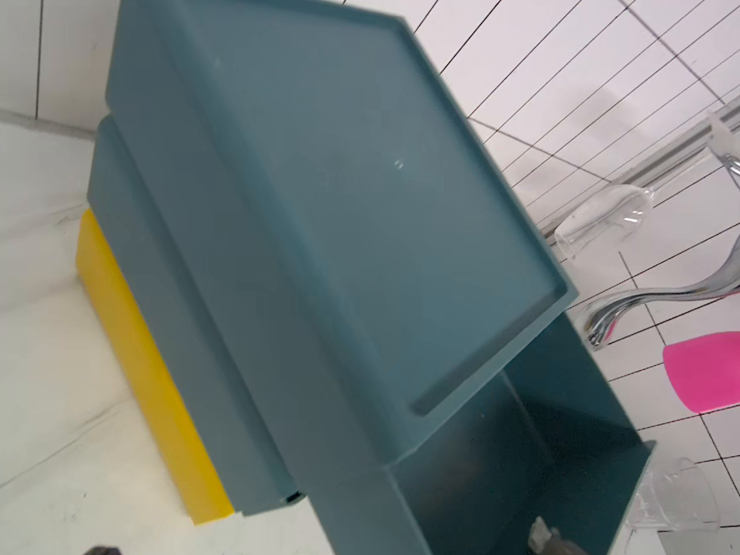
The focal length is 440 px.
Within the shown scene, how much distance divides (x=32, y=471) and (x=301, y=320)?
222mm

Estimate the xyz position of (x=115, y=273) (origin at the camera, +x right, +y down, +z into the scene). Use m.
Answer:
(-0.157, -0.002, 0.251)

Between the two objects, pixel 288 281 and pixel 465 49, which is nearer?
pixel 288 281

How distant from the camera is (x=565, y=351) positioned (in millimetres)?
285

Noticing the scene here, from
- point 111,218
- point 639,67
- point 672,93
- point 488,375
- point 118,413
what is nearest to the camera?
point 488,375

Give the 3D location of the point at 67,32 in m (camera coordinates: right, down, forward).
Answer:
(-0.228, -0.172, 0.315)

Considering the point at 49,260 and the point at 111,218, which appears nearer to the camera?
the point at 111,218

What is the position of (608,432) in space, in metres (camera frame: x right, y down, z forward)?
(0.142, 0.089, 0.279)

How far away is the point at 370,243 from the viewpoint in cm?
18.2

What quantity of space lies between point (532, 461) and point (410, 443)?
0.619 feet

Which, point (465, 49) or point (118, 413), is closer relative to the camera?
point (118, 413)

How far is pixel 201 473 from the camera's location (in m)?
0.240

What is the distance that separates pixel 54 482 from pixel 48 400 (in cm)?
5.0

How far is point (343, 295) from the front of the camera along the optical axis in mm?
155

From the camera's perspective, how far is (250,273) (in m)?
0.166

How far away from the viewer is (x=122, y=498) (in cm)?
26.0

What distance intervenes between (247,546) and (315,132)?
0.273m

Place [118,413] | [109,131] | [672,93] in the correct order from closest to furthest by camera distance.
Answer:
[109,131] < [118,413] < [672,93]

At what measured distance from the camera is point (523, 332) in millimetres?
218

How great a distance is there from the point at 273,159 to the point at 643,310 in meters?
0.728

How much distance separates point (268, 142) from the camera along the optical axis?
0.170 meters

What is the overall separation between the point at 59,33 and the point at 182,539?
0.358 metres

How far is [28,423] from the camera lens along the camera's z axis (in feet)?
0.804
